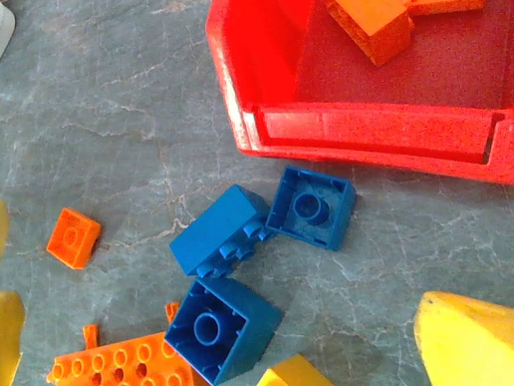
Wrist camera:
1. If the orange plate at pixel (121, 372) moves right, does it get farther from the gripper? Format: JSON
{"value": false}
2. In the image, which vertical direction moves the gripper toward the orange plate at pixel (121, 372)? Format: JSON
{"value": "down"}
3. Would the gripper's fingertips stop short of the orange plate at pixel (121, 372) on a forward move of 5.9cm? Format: JSON
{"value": true}
